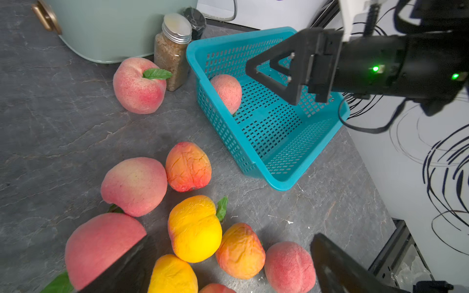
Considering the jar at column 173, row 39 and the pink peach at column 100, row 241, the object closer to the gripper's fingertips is the pink peach.
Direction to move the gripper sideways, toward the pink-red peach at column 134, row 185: left.
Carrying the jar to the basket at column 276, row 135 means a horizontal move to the right in the frame.
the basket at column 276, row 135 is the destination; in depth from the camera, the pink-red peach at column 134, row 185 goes farther
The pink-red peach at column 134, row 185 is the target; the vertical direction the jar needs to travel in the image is down.
